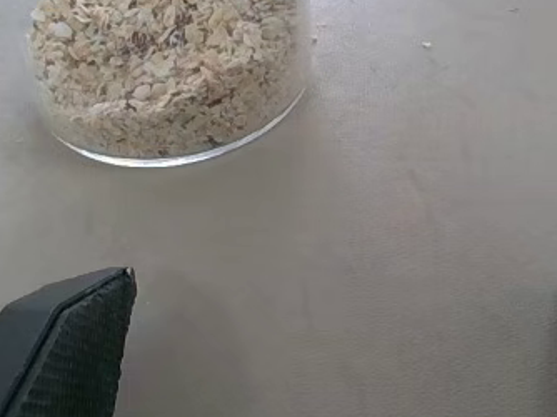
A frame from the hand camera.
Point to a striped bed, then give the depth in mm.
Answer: This image doesn't seem to have a striped bed in it.
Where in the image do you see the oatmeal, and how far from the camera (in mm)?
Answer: (169, 39), 125 mm
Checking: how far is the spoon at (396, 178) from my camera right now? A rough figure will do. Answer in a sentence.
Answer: I'd need a view that shows the spoon, and this one doesn't.
